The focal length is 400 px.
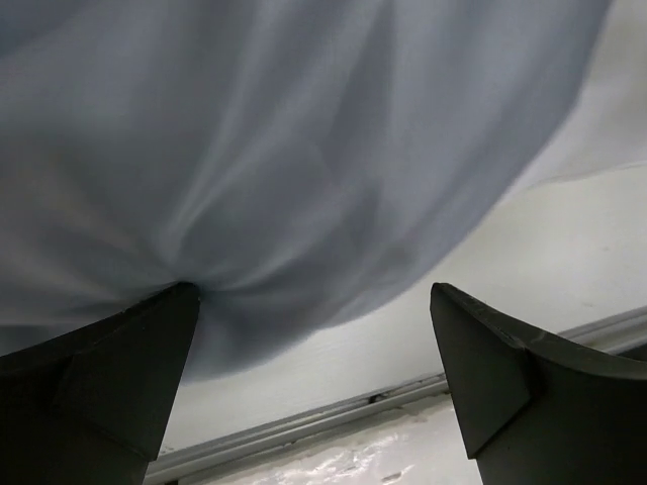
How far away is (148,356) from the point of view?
11.1 cm

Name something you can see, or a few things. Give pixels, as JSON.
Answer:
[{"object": "grey cloth", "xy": [284, 152]}]

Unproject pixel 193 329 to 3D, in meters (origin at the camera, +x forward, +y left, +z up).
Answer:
(0.148, 0.050, -0.031)

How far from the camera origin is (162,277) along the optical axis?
0.151 meters

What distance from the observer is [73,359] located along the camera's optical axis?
0.080 metres

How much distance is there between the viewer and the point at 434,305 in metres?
0.147

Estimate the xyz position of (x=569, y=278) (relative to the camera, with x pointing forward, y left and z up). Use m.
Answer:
(0.334, -0.207, -0.026)

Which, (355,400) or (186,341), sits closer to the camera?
(186,341)

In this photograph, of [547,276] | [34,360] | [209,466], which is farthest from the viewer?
[547,276]

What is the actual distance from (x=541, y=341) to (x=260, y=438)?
8.94 inches

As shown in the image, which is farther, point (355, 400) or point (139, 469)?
point (355, 400)

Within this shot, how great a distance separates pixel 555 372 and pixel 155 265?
0.432 ft

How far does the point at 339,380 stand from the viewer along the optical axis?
0.275 m

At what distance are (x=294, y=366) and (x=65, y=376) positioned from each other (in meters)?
0.191

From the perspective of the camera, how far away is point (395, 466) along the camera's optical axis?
1.057ft

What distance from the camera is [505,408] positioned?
0.089 meters

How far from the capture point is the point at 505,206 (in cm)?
28.3

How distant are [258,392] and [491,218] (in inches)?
7.86
